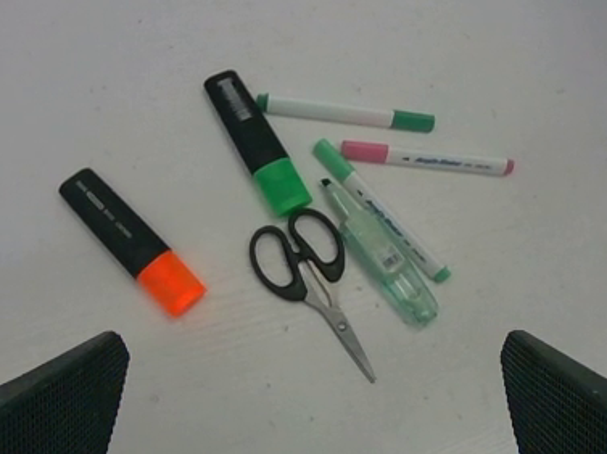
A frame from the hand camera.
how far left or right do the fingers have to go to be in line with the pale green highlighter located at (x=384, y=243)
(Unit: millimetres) About 36 millimetres to the right, I think.
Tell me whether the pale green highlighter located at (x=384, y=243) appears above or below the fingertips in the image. In the image, the pale green highlighter located at (x=384, y=243) is above the fingertips.
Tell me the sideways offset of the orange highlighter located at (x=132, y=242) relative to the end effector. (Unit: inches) About 4 inches to the left, I think.
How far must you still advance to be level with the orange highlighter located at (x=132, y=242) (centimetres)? About 17 centimetres along the axis.
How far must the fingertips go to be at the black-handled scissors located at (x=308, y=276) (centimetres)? My estimate: 24 centimetres.
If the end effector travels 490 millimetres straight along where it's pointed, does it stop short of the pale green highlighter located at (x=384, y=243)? No
